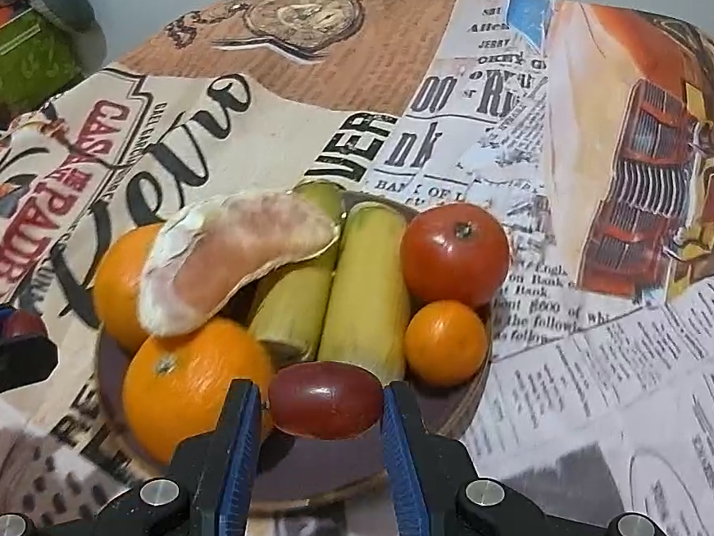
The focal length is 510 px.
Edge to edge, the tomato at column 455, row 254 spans 49 millimeters.
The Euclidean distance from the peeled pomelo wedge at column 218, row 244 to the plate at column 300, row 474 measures 99 millimeters.
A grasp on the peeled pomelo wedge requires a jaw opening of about 41 millimeters.
